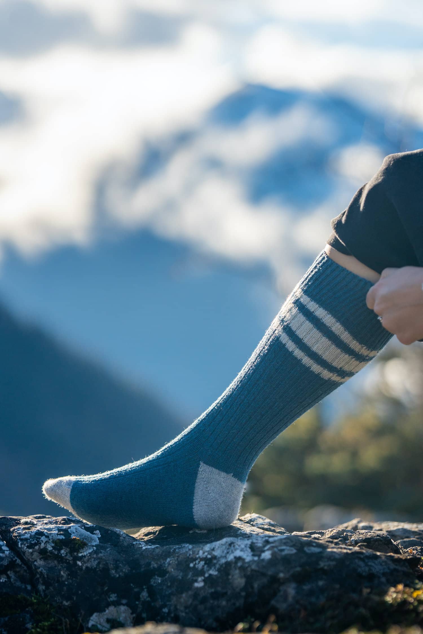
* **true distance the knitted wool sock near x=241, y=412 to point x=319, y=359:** 11.5 cm
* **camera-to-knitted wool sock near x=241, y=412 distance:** 97.3 cm
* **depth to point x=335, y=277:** 92.1 cm
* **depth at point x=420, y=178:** 84.8 cm
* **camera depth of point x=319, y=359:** 93.1 cm
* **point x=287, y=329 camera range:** 94.7 cm
